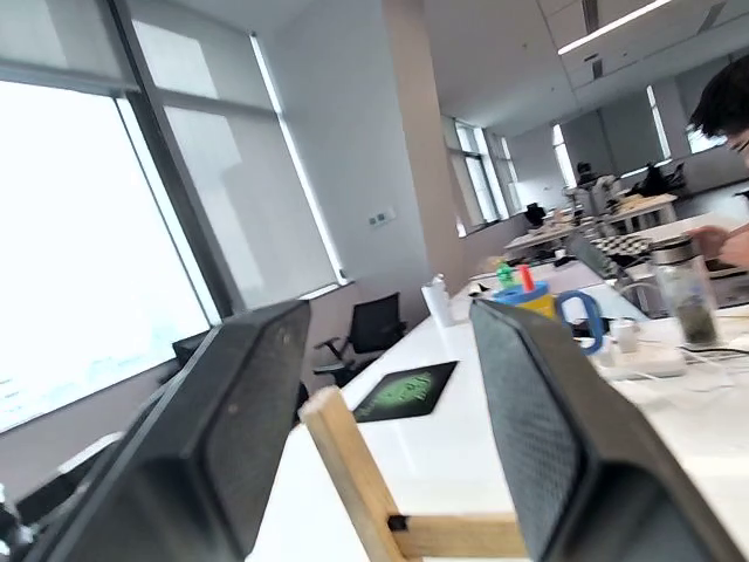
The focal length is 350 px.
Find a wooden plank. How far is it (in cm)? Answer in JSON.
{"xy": [344, 451], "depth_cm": 25.2}
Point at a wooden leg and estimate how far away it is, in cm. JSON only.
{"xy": [393, 537], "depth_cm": 25.1}
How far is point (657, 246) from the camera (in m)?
0.589
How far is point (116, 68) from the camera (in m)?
1.705
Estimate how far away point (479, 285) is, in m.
1.753
